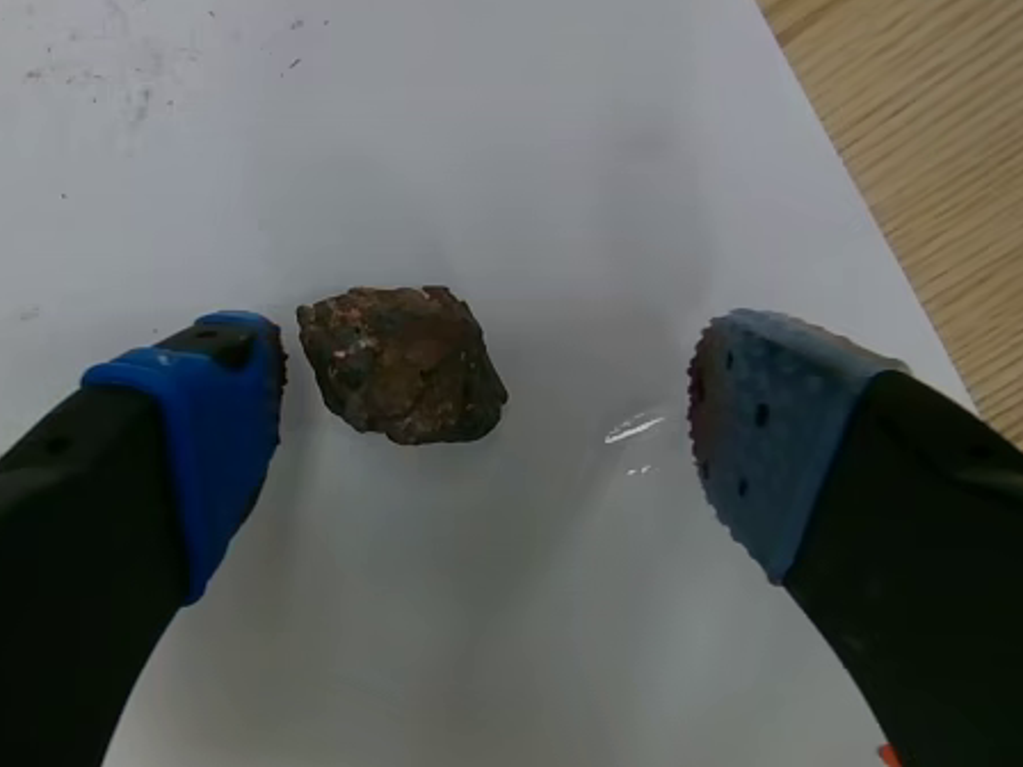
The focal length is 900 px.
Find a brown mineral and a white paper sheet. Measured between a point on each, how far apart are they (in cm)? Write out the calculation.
Brown mineral: at (405, 364), depth ≈ 10.5 cm
White paper sheet: at (361, 1), depth ≈ 10.6 cm
Difference across the image ≈ 4.3 cm
Depth difference = 10.6 − 10.5 = 0.1 cm
Straight-line distance = √(difference across the image² + depth difference²) = √(4.3² + 0.1²) = 4.3 cm
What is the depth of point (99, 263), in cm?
11.9
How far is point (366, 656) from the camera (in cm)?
14.3
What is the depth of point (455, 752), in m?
0.15
